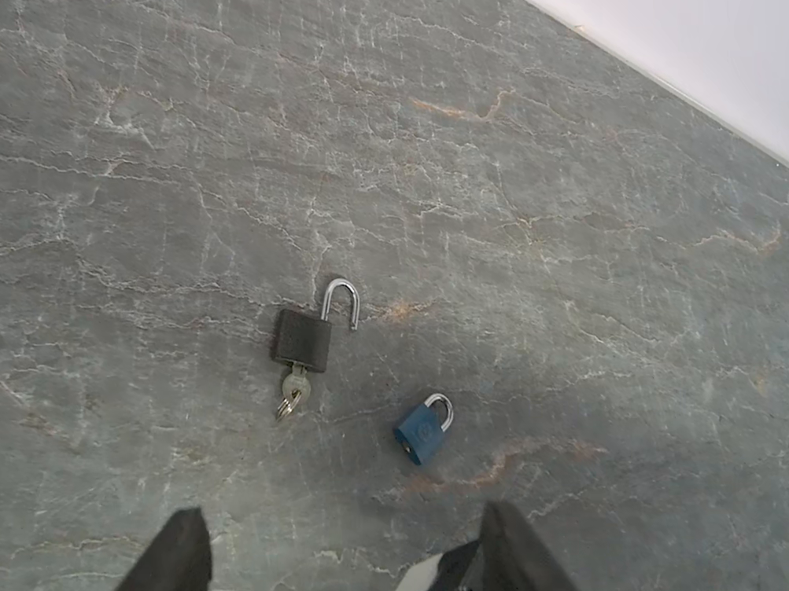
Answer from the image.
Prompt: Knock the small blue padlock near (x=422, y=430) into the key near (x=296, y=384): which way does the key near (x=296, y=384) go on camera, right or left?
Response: Left

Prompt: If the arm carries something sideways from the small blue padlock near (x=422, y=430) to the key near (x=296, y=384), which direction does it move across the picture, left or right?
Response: Left

